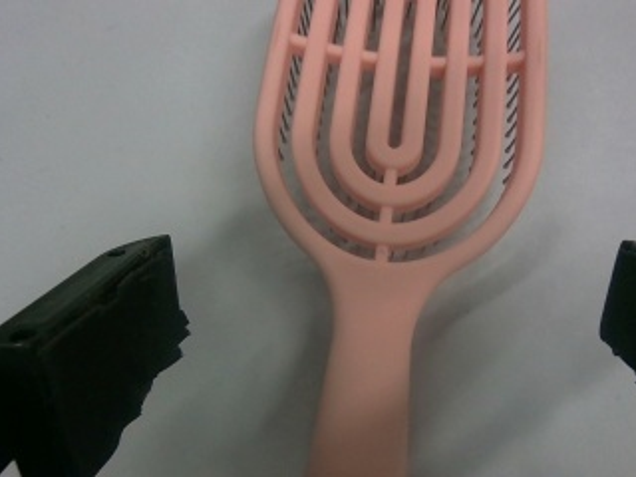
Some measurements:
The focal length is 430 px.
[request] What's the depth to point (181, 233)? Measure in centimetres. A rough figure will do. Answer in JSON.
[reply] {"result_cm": 15}
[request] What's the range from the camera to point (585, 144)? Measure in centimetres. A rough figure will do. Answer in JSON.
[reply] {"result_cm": 13}
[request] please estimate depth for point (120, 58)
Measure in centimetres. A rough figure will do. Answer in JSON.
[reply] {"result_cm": 17}
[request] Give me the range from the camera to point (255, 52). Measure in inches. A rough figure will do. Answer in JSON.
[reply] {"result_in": 6}
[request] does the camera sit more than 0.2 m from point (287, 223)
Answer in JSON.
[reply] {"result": false}
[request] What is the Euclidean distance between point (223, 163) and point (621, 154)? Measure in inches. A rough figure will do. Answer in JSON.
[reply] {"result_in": 5}
